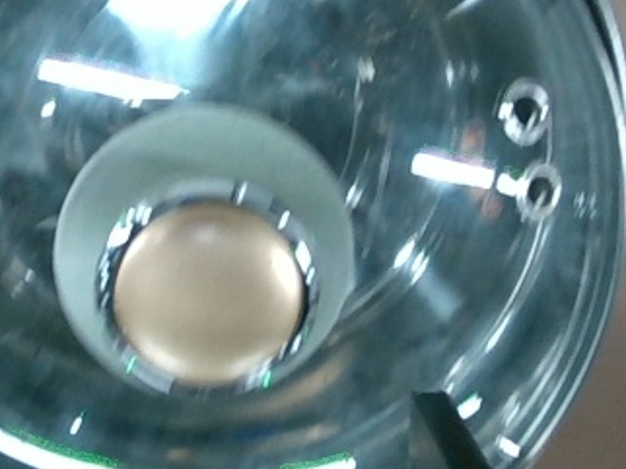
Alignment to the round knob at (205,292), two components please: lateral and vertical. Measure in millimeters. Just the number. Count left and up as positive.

[-4, +29]

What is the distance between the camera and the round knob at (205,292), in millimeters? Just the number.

152

